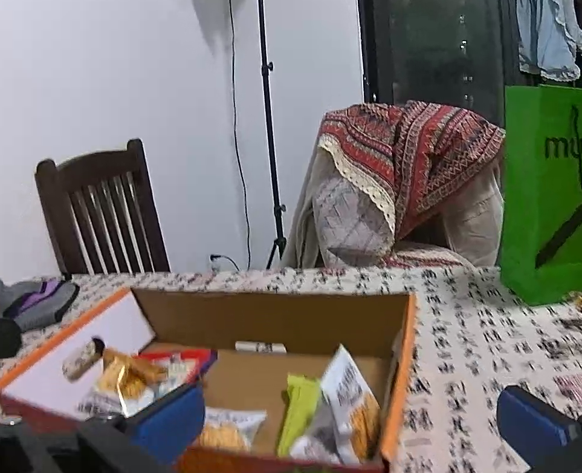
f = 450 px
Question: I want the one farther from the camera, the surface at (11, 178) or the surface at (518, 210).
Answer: It's the surface at (11, 178).

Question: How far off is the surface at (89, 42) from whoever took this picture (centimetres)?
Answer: That's 105.2 cm.

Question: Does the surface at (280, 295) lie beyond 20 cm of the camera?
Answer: Yes.

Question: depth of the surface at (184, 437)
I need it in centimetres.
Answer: It's roughly 11.4 cm from the lens.

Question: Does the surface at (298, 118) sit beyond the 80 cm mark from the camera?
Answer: Yes.

